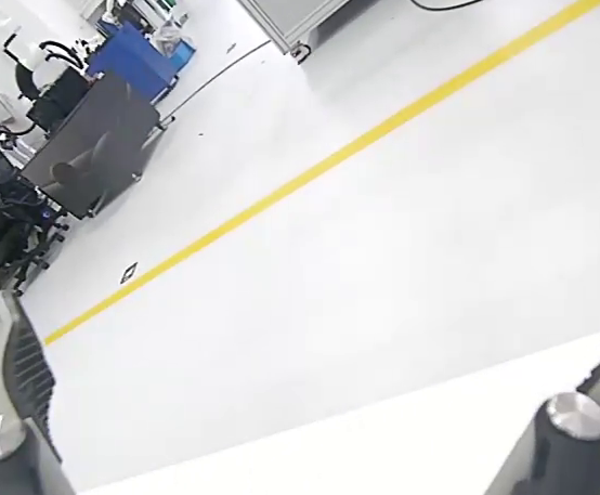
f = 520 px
A string stretched from the surface at x=121, y=236 to the surface at x=315, y=341 would measure 6.1 ft.
A string stretched from the surface at x=51, y=320 to the surface at x=43, y=90 would measure 4.0 ft.
A string stretched from the surface at x=296, y=362 to the surface at x=81, y=177 would measure 6.5 ft.
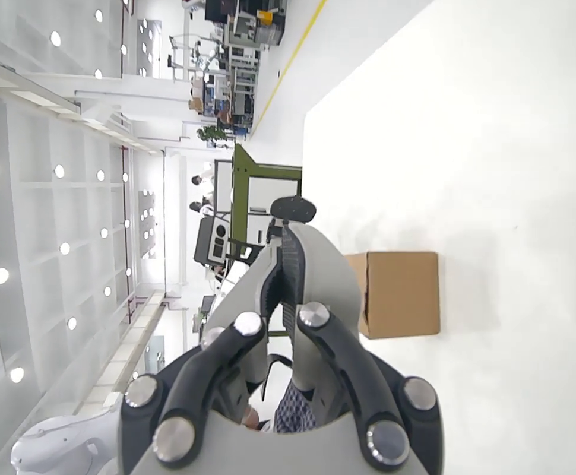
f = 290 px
A string stretched from the surface at x=76, y=294 to the surface at x=338, y=195 would measure 19.9 ft.
A string stretched from the surface at x=573, y=278 to the surface at x=79, y=70 would measure 22.0 ft.
A string stretched from the surface at x=189, y=278 to the surface at x=437, y=29 would measure 21.6 ft.
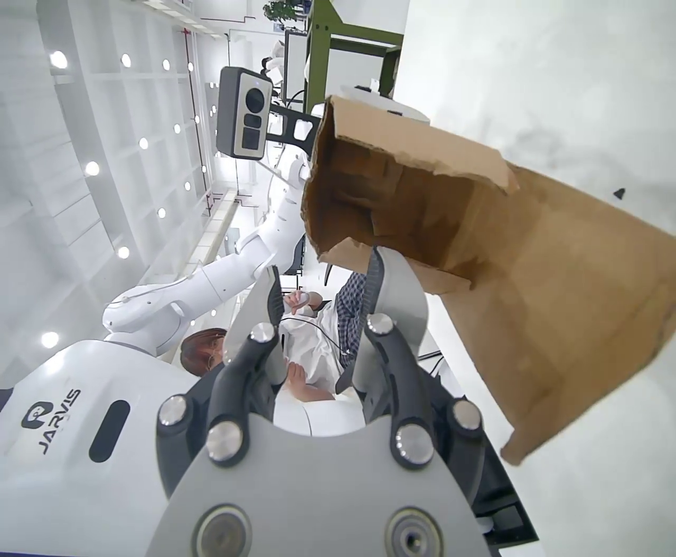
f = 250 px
A string stretched from the surface at x=168, y=530 to the surface at x=124, y=140 would measure 18.6 ft.
A string stretched from the surface at x=233, y=508 to the surface at x=533, y=461 would measure 1.0 ft.
A string stretched from the surface at x=191, y=441 to the surface at x=95, y=150 would measure 17.3 ft.
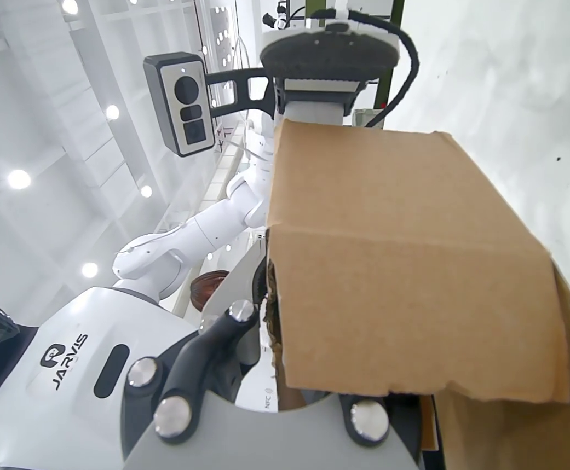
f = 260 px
A string stretched from the surface at x=26, y=315 to the surface at x=310, y=97 would measure 14.6 ft.
A string stretched from the surface at x=235, y=382 to the surface at x=520, y=79 would measure 1.0 ft.
A string stretched from the surface at x=39, y=113 to the surface at x=318, y=79 would measure 15.5 ft.
